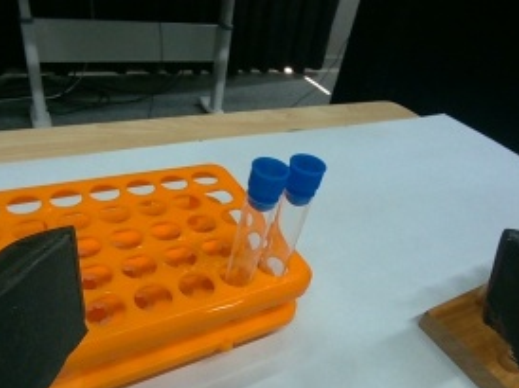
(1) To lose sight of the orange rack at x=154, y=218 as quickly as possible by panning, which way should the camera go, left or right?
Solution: right
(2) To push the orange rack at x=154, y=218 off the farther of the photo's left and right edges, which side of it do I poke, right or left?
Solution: left
